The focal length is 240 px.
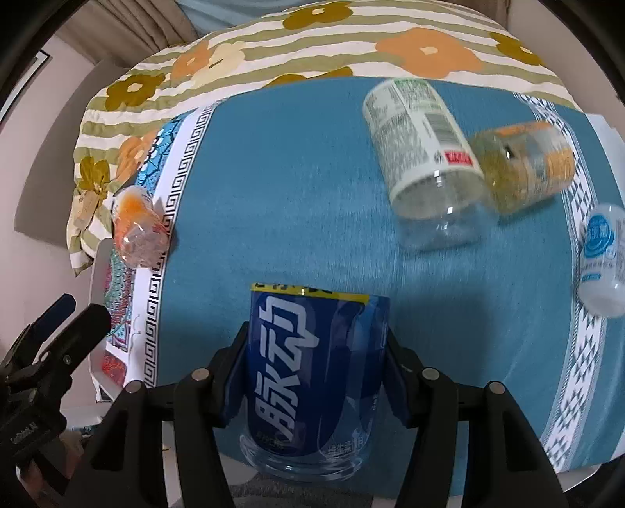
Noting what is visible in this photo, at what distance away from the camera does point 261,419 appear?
0.08 meters

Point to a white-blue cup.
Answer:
(602, 258)

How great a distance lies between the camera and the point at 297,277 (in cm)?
17.9

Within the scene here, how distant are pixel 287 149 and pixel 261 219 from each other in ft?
0.24

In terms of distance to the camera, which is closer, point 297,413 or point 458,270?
point 297,413

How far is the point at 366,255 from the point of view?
167 millimetres

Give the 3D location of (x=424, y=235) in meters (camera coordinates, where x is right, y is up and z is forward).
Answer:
(0.076, 0.021, 0.150)

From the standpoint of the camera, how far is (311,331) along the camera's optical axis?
76 millimetres

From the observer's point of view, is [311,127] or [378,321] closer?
[378,321]

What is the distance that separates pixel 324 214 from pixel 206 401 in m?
0.15

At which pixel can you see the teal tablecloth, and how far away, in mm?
[274,195], 198 mm

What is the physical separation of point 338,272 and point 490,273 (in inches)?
4.48

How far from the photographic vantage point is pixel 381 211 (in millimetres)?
169

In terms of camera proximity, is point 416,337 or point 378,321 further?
point 416,337

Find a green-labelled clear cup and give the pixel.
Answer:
(426,156)

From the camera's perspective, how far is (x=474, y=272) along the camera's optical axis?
142 mm

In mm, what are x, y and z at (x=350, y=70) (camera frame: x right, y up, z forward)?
(88, 455, 415)

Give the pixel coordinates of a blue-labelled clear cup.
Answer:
(316,371)

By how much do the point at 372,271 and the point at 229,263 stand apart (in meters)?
0.12

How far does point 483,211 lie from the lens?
0.361 feet

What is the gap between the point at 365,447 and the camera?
0.263ft

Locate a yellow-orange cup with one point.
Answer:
(524,168)
